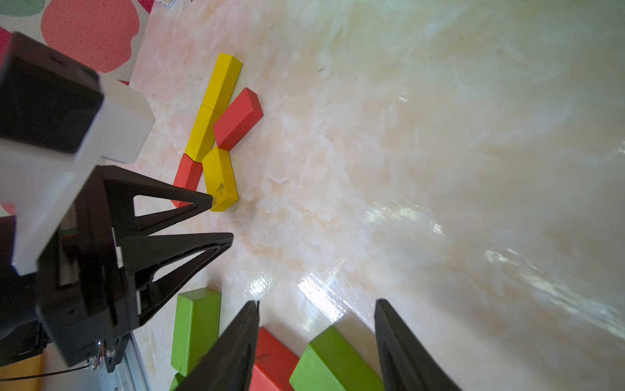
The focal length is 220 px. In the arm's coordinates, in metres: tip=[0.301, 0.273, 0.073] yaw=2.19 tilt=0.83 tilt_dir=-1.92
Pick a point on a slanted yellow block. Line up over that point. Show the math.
Slanted yellow block: pixel (202, 133)
Spot straight below the gripper: (364, 286)
Error right in the image: about -0.186 m
Error up in the image: about 0.139 m
Image right, in the arm's axes = (cos(yaw), sin(yaw)) = (cos(2.19), sin(2.19)) = (-0.580, 0.814)
Image up, in the arm's axes = (-sin(yaw), cos(yaw)) = (-0.814, -0.580)
Move = error right * image right + error up * image up = -0.186 * (-0.580, 0.814) + 0.139 * (-0.814, -0.580) = (-0.005, -0.232) m
Goal = tip + move = (0.301, 0.273) + (-0.005, -0.232) = (0.296, 0.041) m
Distance to move = sqrt((-0.005)^2 + (-0.232)^2) = 0.232 m
Already lined up (within 0.02 m)? 0.232 >= 0.02, so no
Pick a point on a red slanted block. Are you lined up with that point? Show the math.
Red slanted block: pixel (189, 168)
Spot straight below the gripper: (364, 286)
Error right in the image: about -0.209 m
Error up in the image: about 0.103 m
Image right, in the arm's axes = (cos(yaw), sin(yaw)) = (cos(2.19), sin(2.19)) = (-0.580, 0.814)
Image up, in the arm's axes = (-sin(yaw), cos(yaw)) = (-0.814, -0.580)
Move = error right * image right + error up * image up = -0.209 * (-0.580, 0.814) + 0.103 * (-0.814, -0.580) = (0.037, -0.230) m
Goal = tip + move = (0.301, 0.273) + (0.037, -0.230) = (0.338, 0.043) m
Distance to move = sqrt(0.037^2 + (-0.230)^2) = 0.233 m
Lined up (within 0.02 m)? 0.233 >= 0.02, so no
